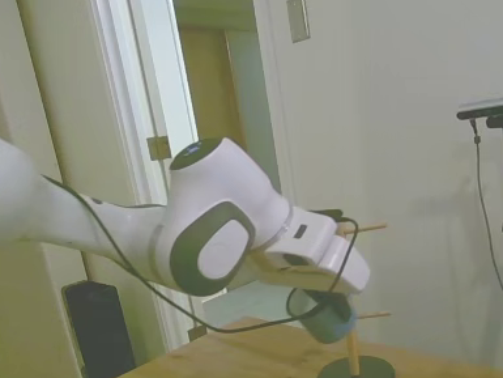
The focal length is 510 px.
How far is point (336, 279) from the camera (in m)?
0.65
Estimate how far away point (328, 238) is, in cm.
61.5
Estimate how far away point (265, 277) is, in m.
0.75
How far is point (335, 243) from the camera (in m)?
0.63
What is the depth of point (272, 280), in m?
0.74
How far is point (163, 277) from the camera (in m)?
0.55
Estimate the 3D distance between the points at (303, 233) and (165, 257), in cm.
16.7
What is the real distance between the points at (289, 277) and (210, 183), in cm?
20.4
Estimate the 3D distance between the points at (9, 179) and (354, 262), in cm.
37.5
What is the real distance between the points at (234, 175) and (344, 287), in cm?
20.0
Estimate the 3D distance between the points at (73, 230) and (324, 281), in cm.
30.2
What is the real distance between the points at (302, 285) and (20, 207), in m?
0.37
